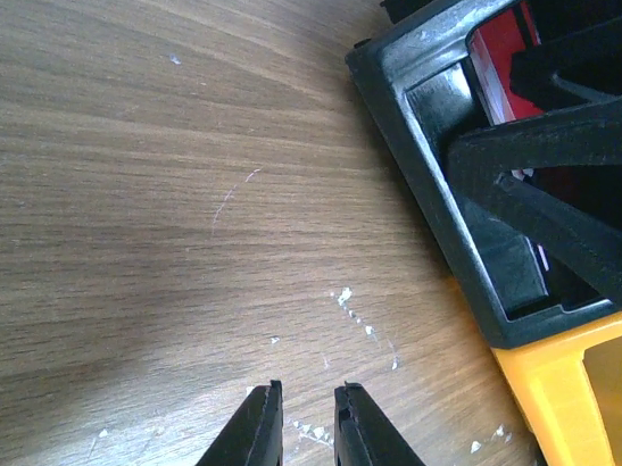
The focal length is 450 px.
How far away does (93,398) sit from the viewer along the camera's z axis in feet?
0.319

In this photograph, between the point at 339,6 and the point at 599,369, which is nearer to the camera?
the point at 339,6

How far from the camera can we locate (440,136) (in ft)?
0.431

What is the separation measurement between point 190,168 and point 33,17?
0.144 ft

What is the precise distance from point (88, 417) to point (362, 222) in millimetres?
101

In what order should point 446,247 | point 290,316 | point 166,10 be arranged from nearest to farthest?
point 166,10, point 290,316, point 446,247

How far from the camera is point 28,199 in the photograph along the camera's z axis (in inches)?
3.54

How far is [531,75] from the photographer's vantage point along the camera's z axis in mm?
166

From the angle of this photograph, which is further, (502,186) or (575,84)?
(575,84)

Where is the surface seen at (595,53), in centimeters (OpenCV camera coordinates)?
(9.4, -5.9, 15.0)

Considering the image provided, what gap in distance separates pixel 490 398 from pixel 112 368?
0.188 m

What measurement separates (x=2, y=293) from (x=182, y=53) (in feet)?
0.227

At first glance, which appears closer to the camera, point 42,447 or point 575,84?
point 42,447

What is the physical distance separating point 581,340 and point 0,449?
0.178 metres

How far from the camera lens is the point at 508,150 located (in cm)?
11.1

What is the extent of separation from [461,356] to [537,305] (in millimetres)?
52

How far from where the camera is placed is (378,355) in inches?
6.38

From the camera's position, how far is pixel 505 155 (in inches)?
4.43

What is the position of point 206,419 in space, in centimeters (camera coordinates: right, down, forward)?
(-2.8, 5.0, 11.5)

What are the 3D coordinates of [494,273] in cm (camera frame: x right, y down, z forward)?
(6.3, 1.4, 15.4)

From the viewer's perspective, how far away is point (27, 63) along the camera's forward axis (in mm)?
90

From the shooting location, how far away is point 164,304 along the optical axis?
10.8cm

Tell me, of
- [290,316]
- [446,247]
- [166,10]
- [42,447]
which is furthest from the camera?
[446,247]
